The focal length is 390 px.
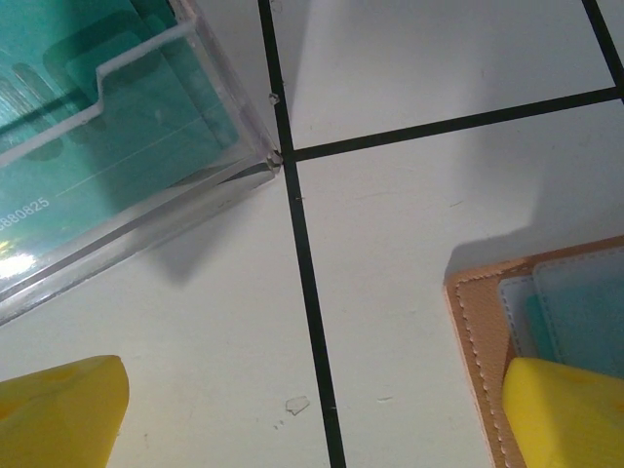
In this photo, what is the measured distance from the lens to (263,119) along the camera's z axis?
0.121 m

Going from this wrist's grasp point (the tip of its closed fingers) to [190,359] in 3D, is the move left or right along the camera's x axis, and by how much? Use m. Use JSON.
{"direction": "left", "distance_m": 0.035}

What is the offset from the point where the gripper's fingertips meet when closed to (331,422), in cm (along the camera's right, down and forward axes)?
(0.4, 1.4, 0.6)

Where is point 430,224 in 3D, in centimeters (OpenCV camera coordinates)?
(3.4, -0.3, 10.8)

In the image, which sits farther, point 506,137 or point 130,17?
point 506,137

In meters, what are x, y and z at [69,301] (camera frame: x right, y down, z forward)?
(-0.072, 0.020, 0.115)

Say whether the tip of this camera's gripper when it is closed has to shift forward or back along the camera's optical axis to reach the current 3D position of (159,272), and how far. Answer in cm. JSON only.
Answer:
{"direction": "forward", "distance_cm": 2.0}

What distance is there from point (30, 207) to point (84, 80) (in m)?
0.037

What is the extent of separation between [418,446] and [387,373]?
0.061 feet

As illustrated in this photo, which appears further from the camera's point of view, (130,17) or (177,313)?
(177,313)

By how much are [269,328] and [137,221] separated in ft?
0.166

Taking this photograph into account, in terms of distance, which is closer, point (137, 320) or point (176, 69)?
point (176, 69)

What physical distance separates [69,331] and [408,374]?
0.320ft

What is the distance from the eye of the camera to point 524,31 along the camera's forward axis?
11.8 cm

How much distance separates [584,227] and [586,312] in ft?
0.076

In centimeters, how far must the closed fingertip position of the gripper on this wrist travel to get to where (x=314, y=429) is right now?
1.7

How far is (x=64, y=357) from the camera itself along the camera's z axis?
0.111 meters

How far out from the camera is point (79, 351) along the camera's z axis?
4.38 inches

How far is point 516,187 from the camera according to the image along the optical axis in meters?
0.108

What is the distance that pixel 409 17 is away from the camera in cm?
12.4

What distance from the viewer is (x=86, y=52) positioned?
0.086 meters

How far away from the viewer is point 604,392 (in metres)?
0.072

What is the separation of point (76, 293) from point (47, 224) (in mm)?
23

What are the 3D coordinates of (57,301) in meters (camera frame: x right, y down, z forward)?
(-0.076, 0.020, 0.115)

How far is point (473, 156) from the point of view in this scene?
0.365 ft
